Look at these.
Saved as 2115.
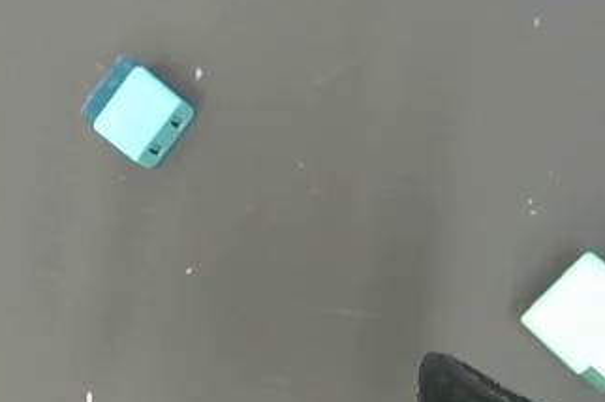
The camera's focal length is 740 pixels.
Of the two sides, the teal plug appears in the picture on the left.
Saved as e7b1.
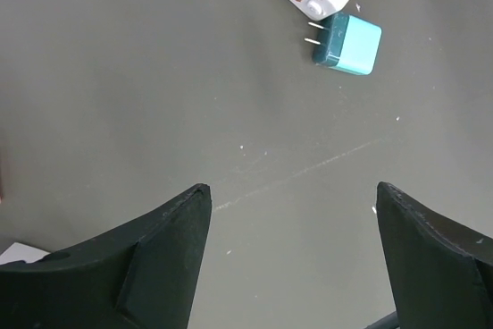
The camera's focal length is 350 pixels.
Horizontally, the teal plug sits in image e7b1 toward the right.
